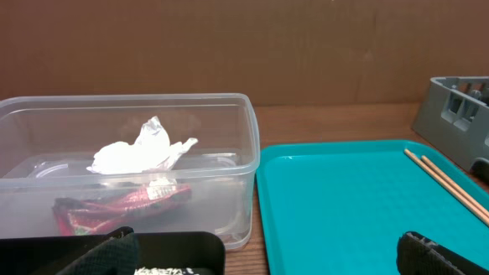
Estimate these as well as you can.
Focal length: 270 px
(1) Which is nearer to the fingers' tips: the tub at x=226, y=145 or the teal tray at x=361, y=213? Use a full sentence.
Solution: Between the teal tray at x=361, y=213 and the tub at x=226, y=145, the end-of-arm tool is nearest to the teal tray.
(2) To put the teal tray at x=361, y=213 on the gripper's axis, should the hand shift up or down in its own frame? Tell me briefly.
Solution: Shift down.
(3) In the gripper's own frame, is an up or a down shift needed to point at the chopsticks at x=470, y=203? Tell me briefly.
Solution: Move the gripper down.
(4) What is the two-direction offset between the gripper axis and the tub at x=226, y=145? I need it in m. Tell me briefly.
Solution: You'd move 0.066 meters to the left and 0.114 meters down.
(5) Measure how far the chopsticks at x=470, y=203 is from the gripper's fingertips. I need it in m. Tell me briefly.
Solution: The chopsticks at x=470, y=203 lie roughly 0.379 meters from the fingertips.
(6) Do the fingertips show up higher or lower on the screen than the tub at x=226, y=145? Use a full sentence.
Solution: In the image, the fingertips appear lower than the tub at x=226, y=145.
